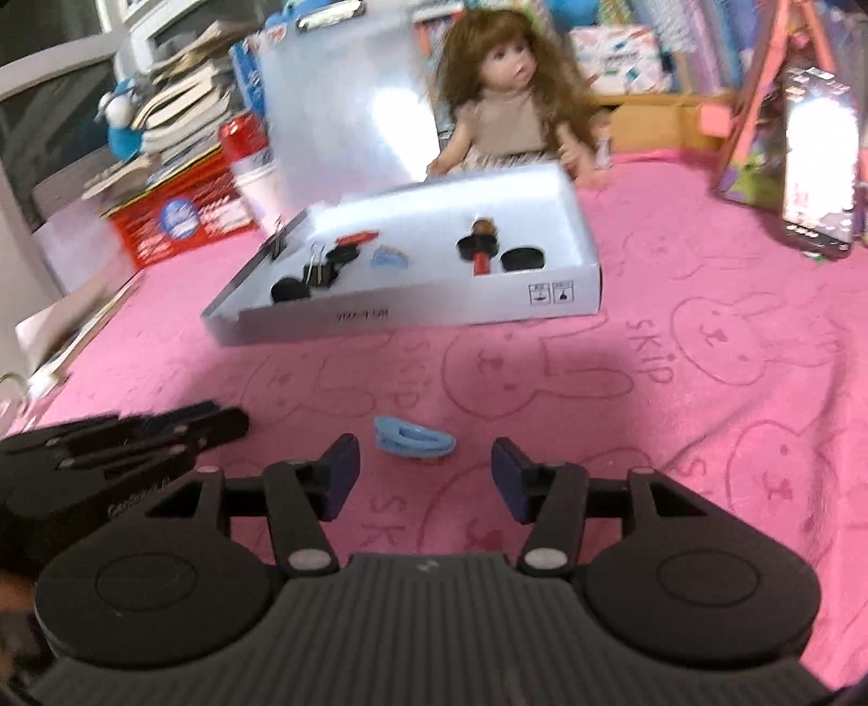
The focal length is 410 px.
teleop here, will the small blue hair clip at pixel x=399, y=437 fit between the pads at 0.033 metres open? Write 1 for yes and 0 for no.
1
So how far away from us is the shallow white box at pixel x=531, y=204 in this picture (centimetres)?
38
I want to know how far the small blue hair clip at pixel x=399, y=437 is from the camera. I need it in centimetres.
18
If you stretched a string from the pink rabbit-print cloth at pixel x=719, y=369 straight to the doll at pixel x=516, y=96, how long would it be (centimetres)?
36
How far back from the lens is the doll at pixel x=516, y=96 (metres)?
0.39
